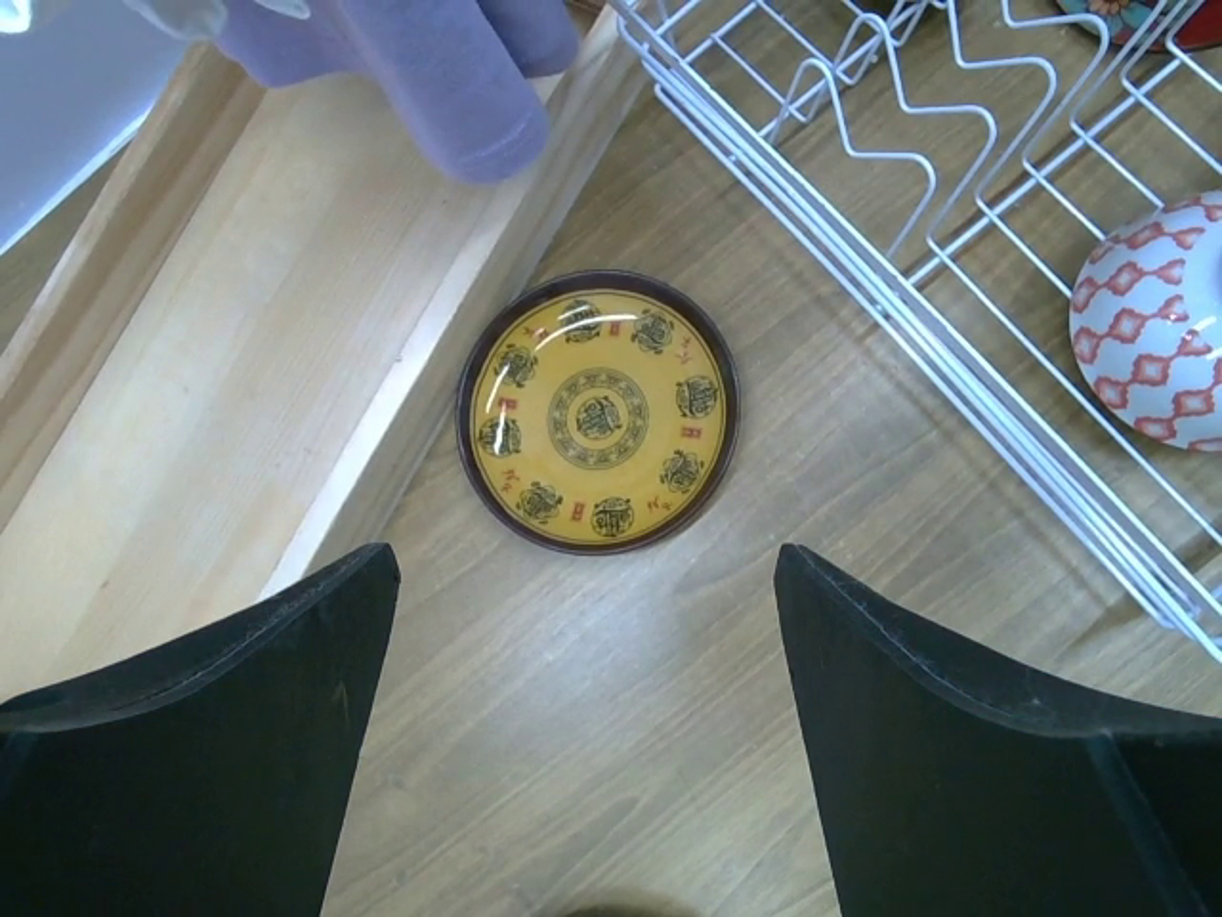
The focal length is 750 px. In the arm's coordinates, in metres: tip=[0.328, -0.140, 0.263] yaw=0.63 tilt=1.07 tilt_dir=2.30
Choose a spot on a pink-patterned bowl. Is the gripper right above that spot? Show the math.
Pink-patterned bowl: pixel (1148, 291)
Where the gripper would land: (691, 591)
Error right in the picture ≈ 0.196 m
Error up in the picture ≈ 0.117 m
Picture right, in the arm's axes = (cos(yaw), sin(yaw)) = (cos(0.63), sin(0.63)) = (0.808, 0.589)
Picture up, in the arm's axes = (-sin(yaw), cos(yaw)) = (-0.589, 0.808)
Move = error right × picture right + error up × picture up = 0.196 × (0.808, 0.589) + 0.117 × (-0.589, 0.808) = (0.089, 0.210) m
New position = tip + move = (0.328, -0.140) + (0.089, 0.210) = (0.417, 0.070) m
Distance to move = √(0.089² + 0.210²) = 0.228 m
Lined up (within 0.02 m)? 0.228 ≥ 0.02, so no
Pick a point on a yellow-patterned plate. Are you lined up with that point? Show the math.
Yellow-patterned plate: pixel (600, 386)
Where the gripper would land: (691, 591)
Error right in the picture ≈ -0.046 m
Error up in the picture ≈ 0.109 m
Picture right, in the arm's axes = (cos(yaw), sin(yaw)) = (cos(0.63), sin(0.63)) = (0.808, 0.589)
Picture up, in the arm's axes = (-sin(yaw), cos(yaw)) = (-0.589, 0.808)
Move = error right × picture right + error up × picture up = -0.046 × (0.808, 0.589) + 0.109 × (-0.589, 0.808) = (-0.101, 0.061) m
New position = tip + move = (0.328, -0.140) + (-0.101, 0.061) = (0.227, -0.079) m
Distance to move = √((-0.101)² + 0.061²) = 0.118 m
Lined up (within 0.02 m)? 0.118 ≥ 0.02, so no
